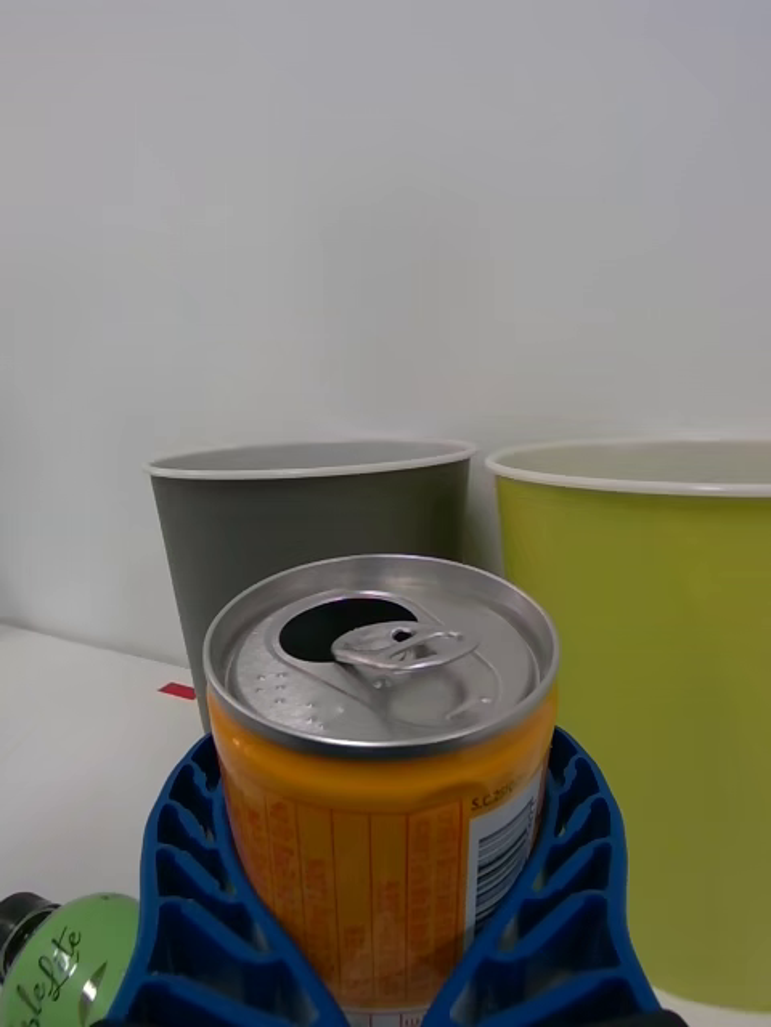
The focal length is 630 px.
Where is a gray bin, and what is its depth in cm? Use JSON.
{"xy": [314, 539], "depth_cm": 31.5}
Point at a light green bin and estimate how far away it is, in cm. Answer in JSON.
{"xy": [641, 692], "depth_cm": 25.0}
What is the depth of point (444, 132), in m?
0.41
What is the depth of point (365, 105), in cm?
43.4
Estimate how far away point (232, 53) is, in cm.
47.3
